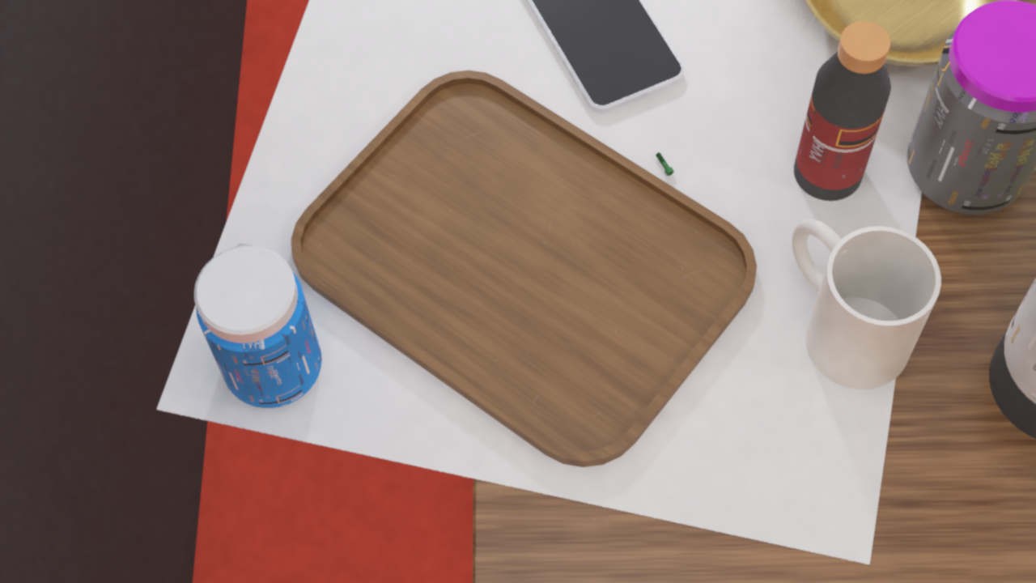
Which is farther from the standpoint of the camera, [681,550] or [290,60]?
[290,60]

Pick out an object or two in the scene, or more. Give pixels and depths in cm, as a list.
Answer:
- jar (258, 326): 92.1 cm

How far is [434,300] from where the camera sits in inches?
41.22

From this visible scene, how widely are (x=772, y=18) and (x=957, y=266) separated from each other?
0.773 feet

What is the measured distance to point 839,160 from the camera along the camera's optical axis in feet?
3.39

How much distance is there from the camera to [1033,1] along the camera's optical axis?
1.16 meters

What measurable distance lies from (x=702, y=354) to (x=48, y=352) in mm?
561

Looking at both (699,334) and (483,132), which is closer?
(699,334)

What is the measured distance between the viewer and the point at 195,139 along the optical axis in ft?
5.99

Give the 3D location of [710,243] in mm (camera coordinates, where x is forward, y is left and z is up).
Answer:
(1063, -130, 33)

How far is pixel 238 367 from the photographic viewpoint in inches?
37.69

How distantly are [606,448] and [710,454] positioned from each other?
6.7cm

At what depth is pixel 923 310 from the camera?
0.94 meters

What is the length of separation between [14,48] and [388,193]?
13.35 inches

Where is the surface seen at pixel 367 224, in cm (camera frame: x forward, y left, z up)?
(107.5, 10.3, 4.6)

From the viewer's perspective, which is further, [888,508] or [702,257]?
[702,257]

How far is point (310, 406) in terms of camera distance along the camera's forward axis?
1016 mm

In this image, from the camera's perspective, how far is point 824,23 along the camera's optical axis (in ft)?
3.62
